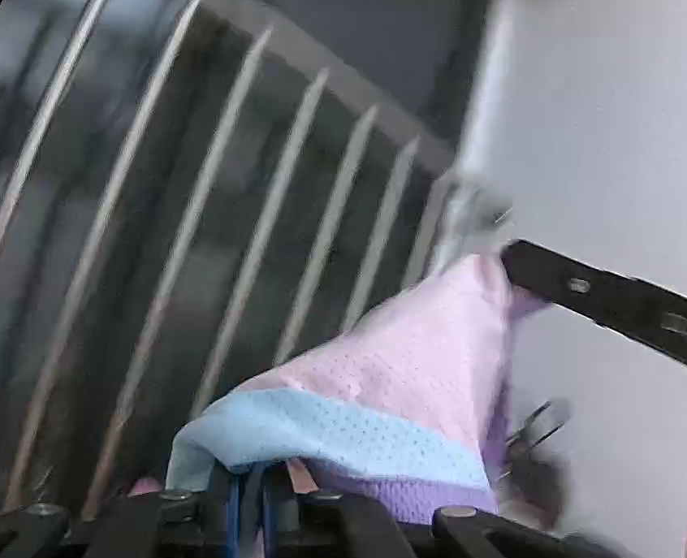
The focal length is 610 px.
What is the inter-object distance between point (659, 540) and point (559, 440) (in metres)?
0.30

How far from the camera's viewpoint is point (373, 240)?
3.985ft

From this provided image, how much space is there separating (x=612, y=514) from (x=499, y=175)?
86.1 centimetres

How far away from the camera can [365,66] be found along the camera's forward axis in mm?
1312

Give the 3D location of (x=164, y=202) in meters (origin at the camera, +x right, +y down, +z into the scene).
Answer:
(-0.284, -0.124, 0.939)

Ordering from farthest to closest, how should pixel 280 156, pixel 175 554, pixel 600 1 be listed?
pixel 600 1
pixel 280 156
pixel 175 554

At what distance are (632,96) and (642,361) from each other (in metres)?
0.64

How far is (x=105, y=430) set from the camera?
2.799 ft

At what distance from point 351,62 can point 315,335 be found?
1.982 feet

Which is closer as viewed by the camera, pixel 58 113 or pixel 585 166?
pixel 58 113

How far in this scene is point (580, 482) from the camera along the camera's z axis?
43.45 inches

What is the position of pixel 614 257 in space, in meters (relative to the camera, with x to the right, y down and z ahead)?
(0.595, -0.052, 1.239)

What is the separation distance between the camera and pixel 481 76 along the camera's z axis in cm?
160.7

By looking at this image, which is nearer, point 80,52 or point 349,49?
point 80,52

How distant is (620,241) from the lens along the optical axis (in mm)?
1239

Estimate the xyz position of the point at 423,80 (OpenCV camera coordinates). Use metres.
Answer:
(0.209, -0.492, 1.458)

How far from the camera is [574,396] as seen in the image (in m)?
1.18

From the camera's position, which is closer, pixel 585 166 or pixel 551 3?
pixel 585 166

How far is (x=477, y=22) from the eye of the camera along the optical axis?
1.60m

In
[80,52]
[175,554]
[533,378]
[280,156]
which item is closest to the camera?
[175,554]

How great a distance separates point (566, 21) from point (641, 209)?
616mm

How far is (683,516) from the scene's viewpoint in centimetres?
95.6

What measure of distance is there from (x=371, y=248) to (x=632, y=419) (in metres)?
0.63
